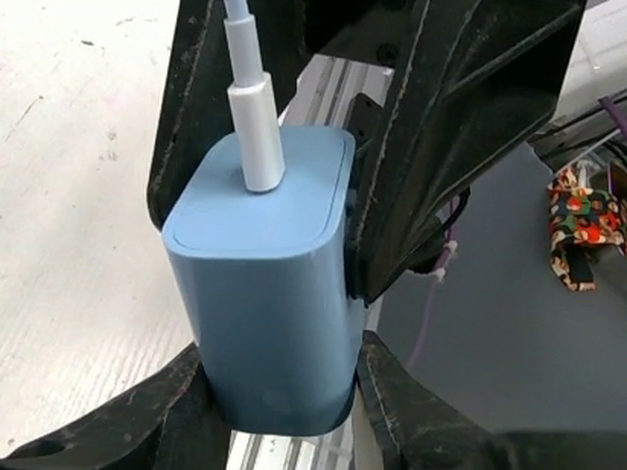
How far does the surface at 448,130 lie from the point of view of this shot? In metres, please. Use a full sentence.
The depth of the surface at 448,130 is 0.119 metres.
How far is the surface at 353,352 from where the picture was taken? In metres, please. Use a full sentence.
The surface at 353,352 appears at a camera distance of 0.111 metres.
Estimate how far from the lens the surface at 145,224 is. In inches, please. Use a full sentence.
The range from the camera to the surface at 145,224 is 15.5 inches.
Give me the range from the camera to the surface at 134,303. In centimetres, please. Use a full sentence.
The estimated depth of the surface at 134,303 from the camera is 36.7 centimetres.
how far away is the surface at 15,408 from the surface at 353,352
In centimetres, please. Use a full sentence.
Measured in 3D, the distance from the surface at 353,352 to the surface at 15,408 is 26.2 centimetres.
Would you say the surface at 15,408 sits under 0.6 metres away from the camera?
Yes
